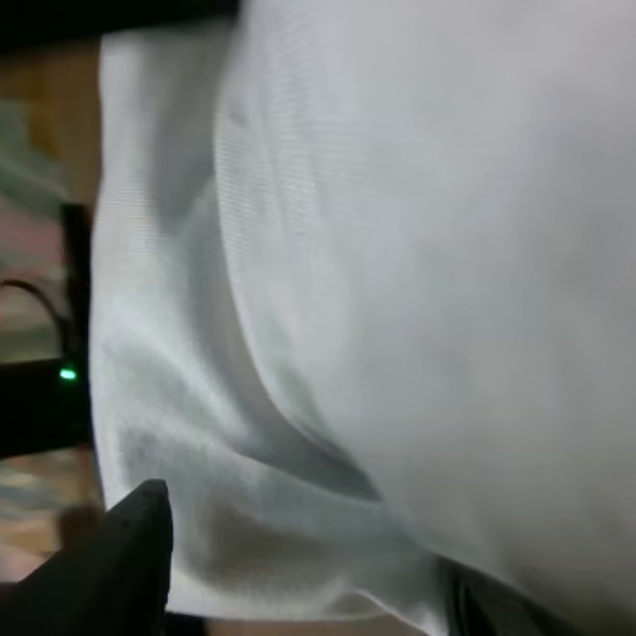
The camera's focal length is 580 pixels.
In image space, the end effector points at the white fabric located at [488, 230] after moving up.
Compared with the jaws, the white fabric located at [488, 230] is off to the right.
